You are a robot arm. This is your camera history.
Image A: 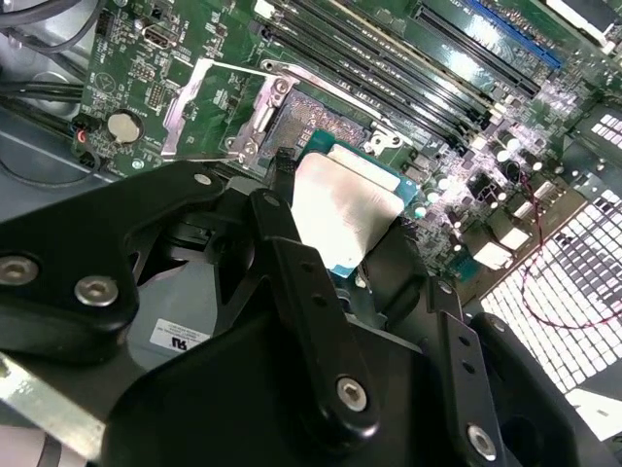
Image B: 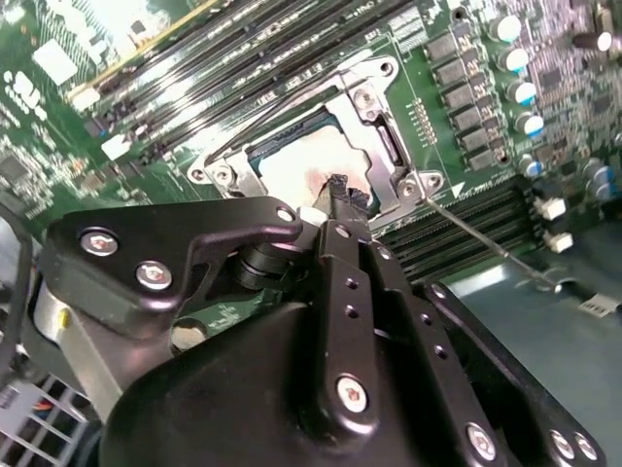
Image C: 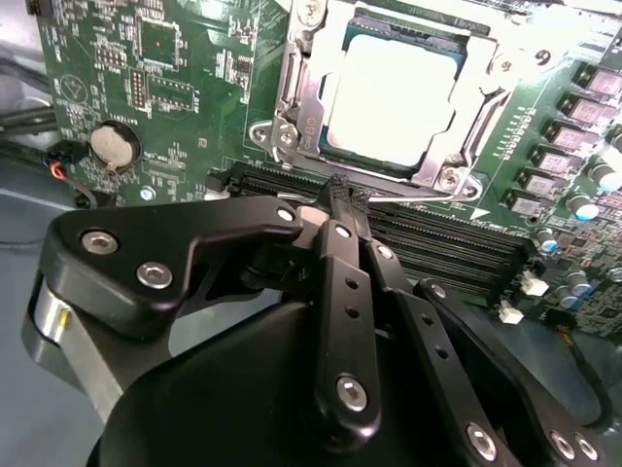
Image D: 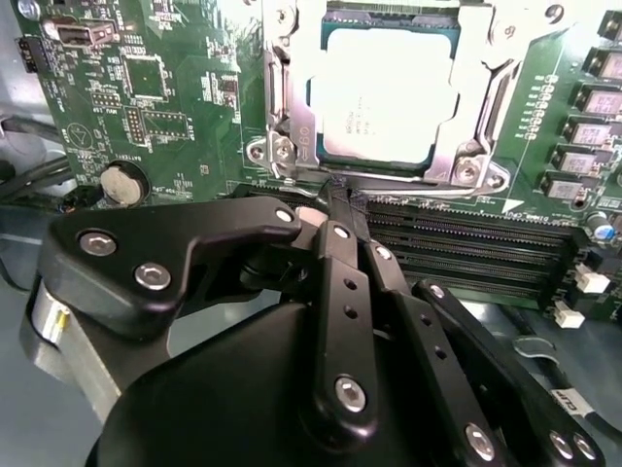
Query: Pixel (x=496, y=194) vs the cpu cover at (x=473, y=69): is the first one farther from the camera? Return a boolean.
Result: true
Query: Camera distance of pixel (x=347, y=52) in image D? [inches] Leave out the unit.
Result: 4.9
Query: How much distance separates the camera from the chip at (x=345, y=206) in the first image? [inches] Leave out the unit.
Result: 5.8
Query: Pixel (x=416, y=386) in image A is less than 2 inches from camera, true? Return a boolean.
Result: false
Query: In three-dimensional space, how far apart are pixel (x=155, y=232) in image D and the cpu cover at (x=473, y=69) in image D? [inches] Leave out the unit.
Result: 4.2
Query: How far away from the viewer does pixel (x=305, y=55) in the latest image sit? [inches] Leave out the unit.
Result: 5.0
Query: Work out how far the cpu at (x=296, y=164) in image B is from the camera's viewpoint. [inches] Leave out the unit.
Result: 6.6
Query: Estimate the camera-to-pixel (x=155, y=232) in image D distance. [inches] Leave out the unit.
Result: 3.2
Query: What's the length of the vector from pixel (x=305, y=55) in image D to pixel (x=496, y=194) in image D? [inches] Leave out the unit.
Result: 3.5
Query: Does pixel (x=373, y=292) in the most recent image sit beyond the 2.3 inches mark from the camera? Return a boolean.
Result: true
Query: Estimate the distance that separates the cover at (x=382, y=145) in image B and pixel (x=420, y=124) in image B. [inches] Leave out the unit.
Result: 0.8
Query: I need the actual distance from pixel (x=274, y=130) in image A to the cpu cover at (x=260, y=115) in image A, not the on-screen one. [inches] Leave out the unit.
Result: 0.5
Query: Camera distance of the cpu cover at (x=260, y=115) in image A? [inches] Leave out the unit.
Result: 9.5
